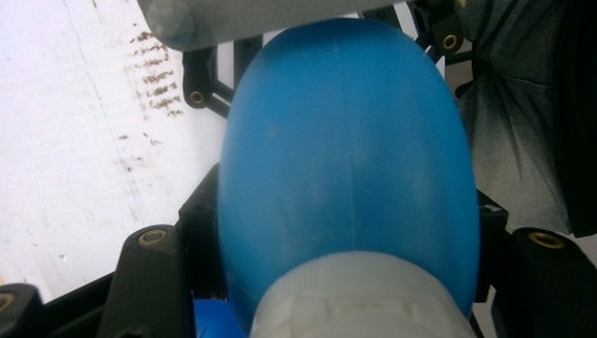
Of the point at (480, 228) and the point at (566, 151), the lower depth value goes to the point at (480, 228).
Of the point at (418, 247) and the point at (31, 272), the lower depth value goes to the point at (418, 247).
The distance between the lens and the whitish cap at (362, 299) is 4.9 centimetres.
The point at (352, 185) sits 6.3 centimetres from the camera.
